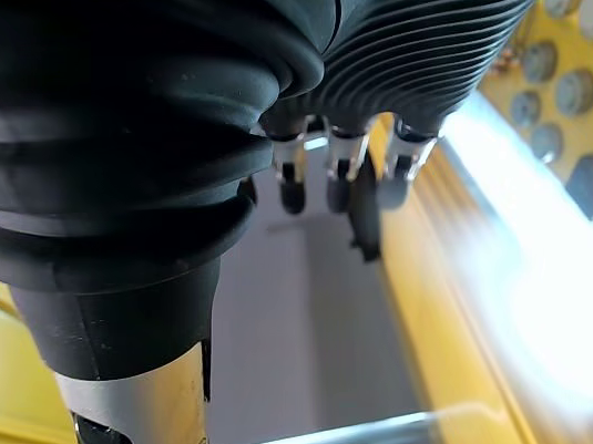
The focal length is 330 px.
**Question:** Along the viewing direction, how far away is the spot at pixel (487, 1)? No need to be exact. Answer in a sentence.
**Answer:** The spot at pixel (487, 1) appears at a camera distance of 7 cm.

**Question:** So how far is the spot at pixel (431, 26) from the spot at pixel (100, 403)? No need to be exact. Answer in a sentence.
**Answer:** The distance from the spot at pixel (431, 26) to the spot at pixel (100, 403) is 10 cm.

**Question:** The spot at pixel (100, 403) or the spot at pixel (399, 60): which one is nearer the camera? Answer in a sentence.
**Answer:** Comparing the spot at pixel (100, 403) and the spot at pixel (399, 60), the smaller distance from the camera belongs to the spot at pixel (100, 403).

**Question:** Tell me the distance from the viewpoint to the spot at pixel (397, 151). No need to be exact. Answer in a sentence.
**Answer:** Seen from the camera, the spot at pixel (397, 151) lies at a depth of 15 cm.

